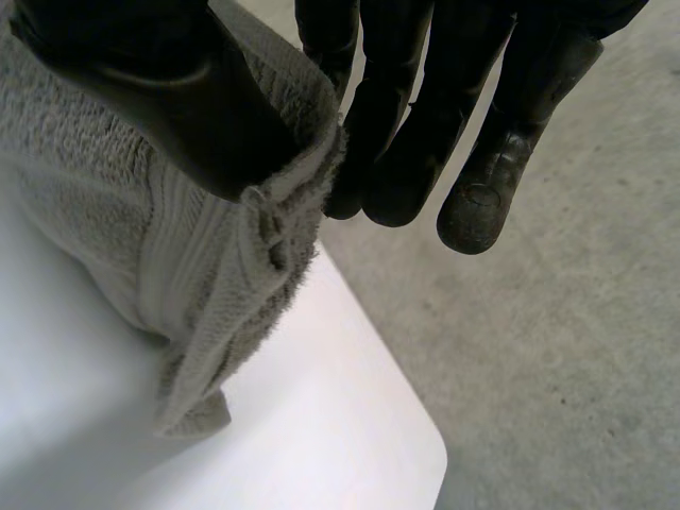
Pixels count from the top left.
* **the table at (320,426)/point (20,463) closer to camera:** point (20,463)
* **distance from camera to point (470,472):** 72.1 cm
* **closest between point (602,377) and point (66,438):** point (66,438)
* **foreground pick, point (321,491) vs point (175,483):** point (175,483)
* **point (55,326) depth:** 33.3 cm
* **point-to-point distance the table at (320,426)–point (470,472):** 37.3 cm
